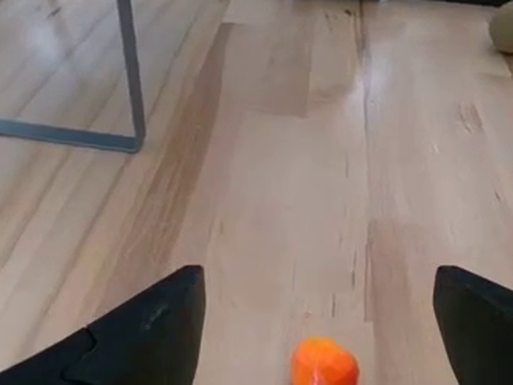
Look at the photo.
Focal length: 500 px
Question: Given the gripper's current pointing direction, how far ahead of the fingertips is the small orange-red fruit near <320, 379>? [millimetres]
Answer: Something like 72 millimetres.

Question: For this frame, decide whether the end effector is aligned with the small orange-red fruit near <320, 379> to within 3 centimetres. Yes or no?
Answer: No.

